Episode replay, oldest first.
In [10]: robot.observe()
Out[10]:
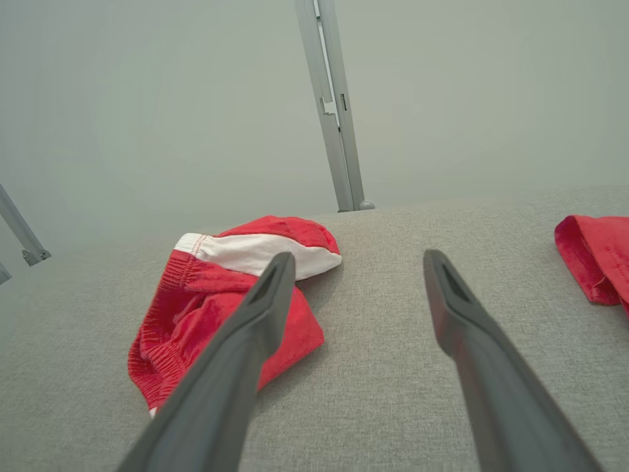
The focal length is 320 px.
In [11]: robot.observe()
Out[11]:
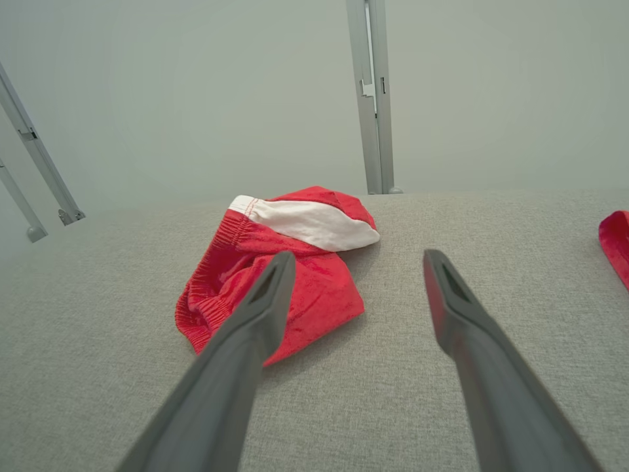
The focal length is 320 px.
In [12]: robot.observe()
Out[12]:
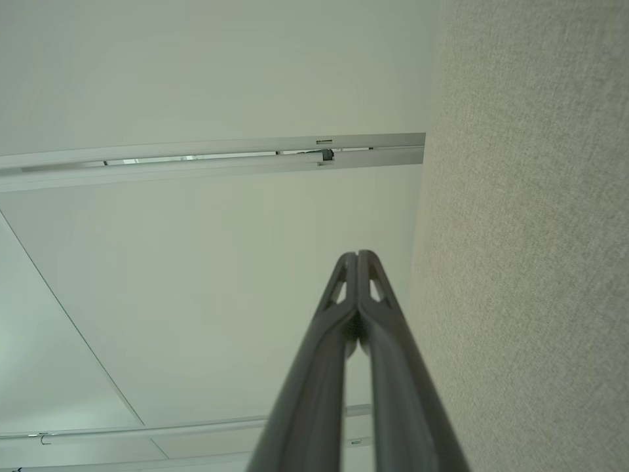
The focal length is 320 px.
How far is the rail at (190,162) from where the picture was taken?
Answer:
around 701 mm
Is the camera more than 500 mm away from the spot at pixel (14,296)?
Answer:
yes
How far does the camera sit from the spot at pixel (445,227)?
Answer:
around 310 mm
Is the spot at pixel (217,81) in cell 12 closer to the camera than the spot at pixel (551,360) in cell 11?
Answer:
no
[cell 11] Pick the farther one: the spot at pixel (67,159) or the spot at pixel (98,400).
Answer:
the spot at pixel (67,159)
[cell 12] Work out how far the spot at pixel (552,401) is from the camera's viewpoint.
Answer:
around 169 mm
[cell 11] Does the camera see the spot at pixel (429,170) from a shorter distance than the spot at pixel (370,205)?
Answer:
no
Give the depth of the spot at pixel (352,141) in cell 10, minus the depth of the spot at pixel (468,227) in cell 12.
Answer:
502 mm
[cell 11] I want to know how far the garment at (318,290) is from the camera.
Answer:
around 241 mm
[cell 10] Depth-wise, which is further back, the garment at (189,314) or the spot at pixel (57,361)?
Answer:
the spot at pixel (57,361)
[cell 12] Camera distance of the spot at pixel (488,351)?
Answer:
around 236 mm
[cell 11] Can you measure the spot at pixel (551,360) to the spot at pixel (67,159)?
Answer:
around 1307 mm
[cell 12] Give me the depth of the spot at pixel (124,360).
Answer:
around 960 mm
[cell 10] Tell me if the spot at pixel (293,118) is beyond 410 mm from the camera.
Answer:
yes
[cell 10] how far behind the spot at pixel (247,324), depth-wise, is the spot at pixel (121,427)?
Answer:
around 167 mm
